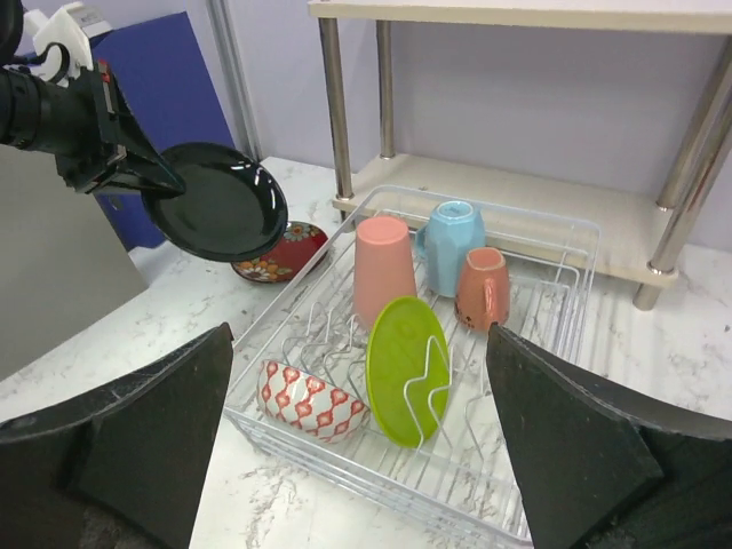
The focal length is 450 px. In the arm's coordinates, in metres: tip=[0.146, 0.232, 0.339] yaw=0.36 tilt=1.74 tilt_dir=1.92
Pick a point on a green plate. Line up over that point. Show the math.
Green plate: at (405, 325)
Where the gripper would land: below the image
Gap right in the image ≈ 0.032 m
Gap up in the image ≈ 0.216 m
Image right, in the arm's axes = (cos(yaw), sin(yaw)) = (cos(0.36), sin(0.36)) = (0.936, 0.352)
Image up, in the arm's axes = (-sin(yaw), cos(yaw)) = (-0.352, 0.936)
Move = gap right × image right + gap up × image up = 0.032 × (0.936, 0.352) + 0.216 × (-0.352, 0.936) = (-0.046, 0.213) m
New position = tip + move = (0.146, 0.232) + (-0.046, 0.213) = (0.100, 0.445) m
Length of the move = √((-0.046)² + 0.213²) = 0.218 m
Already lined up (within 0.02 m)? 0.218 ≥ 0.02, so no
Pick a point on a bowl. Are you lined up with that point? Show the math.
Bowl: at (293, 397)
Where the gripper would land: below the image
Gap right in the image ≈ -0.071 m
Gap up in the image ≈ 0.127 m
Image right, in the arm's axes = (cos(yaw), sin(yaw)) = (cos(0.36), sin(0.36)) = (0.936, 0.352)
Image up, in the arm's axes = (-sin(yaw), cos(yaw)) = (-0.352, 0.936)
Move = gap right × image right + gap up × image up = -0.071 × (0.936, 0.352) + 0.127 × (-0.352, 0.936) = (-0.111, 0.094) m
New position = tip + move = (0.146, 0.232) + (-0.111, 0.094) = (0.035, 0.326) m
Length of the move = √((-0.111)² + 0.094²) = 0.145 m
Lined up (within 0.02 m)? 0.145 ≥ 0.02, so no
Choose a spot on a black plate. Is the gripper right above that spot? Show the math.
Black plate: at (230, 216)
Where the gripper would land: below the image
Gap right in the image ≈ -0.148 m
Gap up in the image ≈ 0.309 m
Image right, in the arm's axes = (cos(yaw), sin(yaw)) = (cos(0.36), sin(0.36)) = (0.936, 0.352)
Image up, in the arm's axes = (-sin(yaw), cos(yaw)) = (-0.352, 0.936)
Move = gap right × image right + gap up × image up = -0.148 × (0.936, 0.352) + 0.309 × (-0.352, 0.936) = (-0.247, 0.237) m
New position = tip + move = (0.146, 0.232) + (-0.247, 0.237) = (-0.101, 0.469) m
Length of the move = √((-0.247)² + 0.237²) = 0.342 m
Lined up (within 0.02 m)? 0.342 ≥ 0.02, so no
